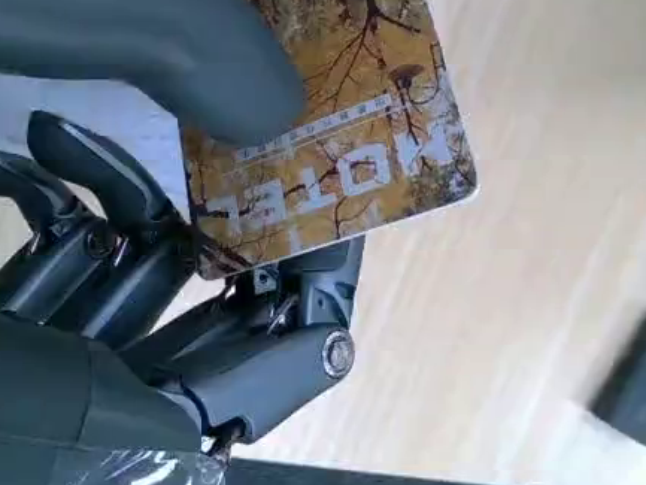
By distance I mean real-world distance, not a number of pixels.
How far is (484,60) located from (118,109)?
159mm

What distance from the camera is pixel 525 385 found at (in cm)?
37.0

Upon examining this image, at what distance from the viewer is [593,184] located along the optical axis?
34.4 centimetres

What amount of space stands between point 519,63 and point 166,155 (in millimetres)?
166

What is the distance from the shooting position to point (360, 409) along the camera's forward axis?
31.5cm

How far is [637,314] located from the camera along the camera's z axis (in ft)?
1.308

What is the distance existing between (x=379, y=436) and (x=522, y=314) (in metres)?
0.100

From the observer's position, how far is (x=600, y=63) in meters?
0.320

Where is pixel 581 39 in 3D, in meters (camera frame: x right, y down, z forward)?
(0.123, -0.097, 0.309)

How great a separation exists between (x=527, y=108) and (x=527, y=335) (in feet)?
0.410

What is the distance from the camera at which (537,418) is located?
1.263 ft

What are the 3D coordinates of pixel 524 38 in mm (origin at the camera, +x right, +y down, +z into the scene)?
(91, -93, 293)

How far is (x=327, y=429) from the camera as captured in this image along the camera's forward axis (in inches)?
12.13

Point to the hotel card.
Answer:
[331,75]

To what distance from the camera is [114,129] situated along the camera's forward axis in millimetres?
232
